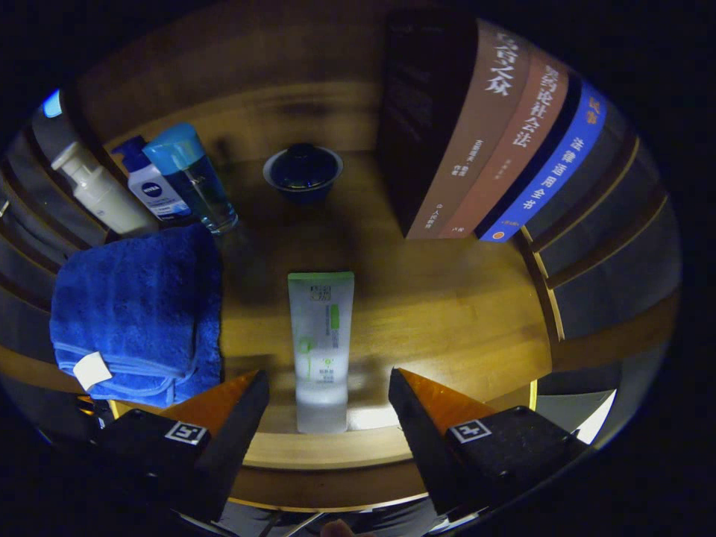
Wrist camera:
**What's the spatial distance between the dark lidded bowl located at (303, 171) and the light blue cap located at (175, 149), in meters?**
0.119 m

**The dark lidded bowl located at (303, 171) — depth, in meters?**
0.206 m

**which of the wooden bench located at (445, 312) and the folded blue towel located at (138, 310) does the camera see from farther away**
The wooden bench

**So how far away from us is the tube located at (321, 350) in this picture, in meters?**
0.177 m

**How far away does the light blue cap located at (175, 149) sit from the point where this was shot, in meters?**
0.110 m

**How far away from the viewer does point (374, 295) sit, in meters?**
0.211 m

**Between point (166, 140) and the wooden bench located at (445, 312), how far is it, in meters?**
0.271 m

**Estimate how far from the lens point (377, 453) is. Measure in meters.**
0.146 m

